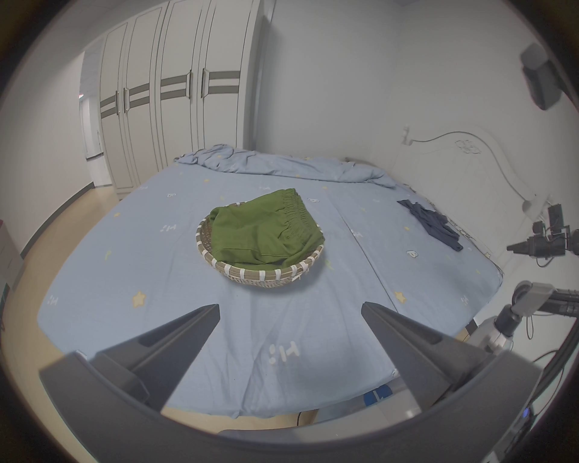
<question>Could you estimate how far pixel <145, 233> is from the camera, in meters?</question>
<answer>roughly 0.37 meters</answer>
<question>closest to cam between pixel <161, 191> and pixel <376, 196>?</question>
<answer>pixel <161, 191></answer>
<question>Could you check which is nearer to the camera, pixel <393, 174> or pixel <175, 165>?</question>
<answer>pixel <175, 165></answer>
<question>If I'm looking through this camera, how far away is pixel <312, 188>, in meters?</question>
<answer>roughly 0.78 meters</answer>
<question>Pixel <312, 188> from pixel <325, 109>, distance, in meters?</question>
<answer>roughly 1.38 meters</answer>
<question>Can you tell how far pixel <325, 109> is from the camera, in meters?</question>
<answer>roughly 1.46 meters</answer>
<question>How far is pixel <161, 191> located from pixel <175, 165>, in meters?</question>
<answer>roughly 0.45 meters</answer>
